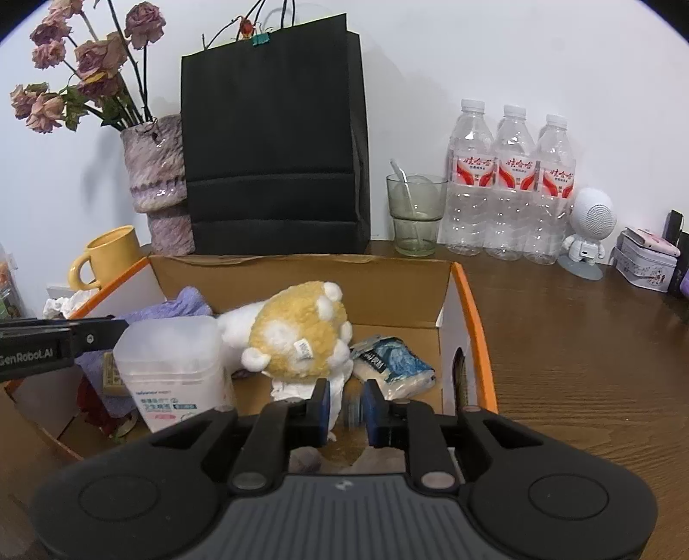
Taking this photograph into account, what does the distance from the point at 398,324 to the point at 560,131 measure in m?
0.366

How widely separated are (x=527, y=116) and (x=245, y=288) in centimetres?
45.5

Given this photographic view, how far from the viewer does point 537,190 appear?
14.30 inches

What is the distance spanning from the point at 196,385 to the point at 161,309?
0.473 feet

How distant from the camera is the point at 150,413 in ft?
0.538

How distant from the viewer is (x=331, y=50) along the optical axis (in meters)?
0.273

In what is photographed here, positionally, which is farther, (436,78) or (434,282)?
(436,78)

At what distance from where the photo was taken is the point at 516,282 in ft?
1.242

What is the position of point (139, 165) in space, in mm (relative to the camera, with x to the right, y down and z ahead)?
(-318, -225, 385)

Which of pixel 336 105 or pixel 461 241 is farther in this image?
pixel 461 241

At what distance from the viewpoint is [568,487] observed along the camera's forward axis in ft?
0.147

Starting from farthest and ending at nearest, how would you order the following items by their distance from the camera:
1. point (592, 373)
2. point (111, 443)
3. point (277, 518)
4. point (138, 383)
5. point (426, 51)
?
point (426, 51)
point (592, 373)
point (111, 443)
point (138, 383)
point (277, 518)

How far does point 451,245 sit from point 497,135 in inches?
7.13

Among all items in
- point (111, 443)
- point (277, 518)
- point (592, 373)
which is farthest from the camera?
point (592, 373)

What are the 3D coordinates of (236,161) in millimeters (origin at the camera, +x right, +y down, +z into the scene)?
(-145, -199, 377)

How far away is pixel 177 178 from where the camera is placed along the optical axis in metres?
0.423

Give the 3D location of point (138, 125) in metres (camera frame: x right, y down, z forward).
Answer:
(-0.313, -0.280, 0.349)

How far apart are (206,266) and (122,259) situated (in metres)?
0.231

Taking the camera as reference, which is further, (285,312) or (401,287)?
(401,287)

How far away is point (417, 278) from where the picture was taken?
27.4 centimetres

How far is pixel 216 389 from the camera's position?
169mm

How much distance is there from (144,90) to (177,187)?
173mm

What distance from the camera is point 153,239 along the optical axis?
47.5 cm
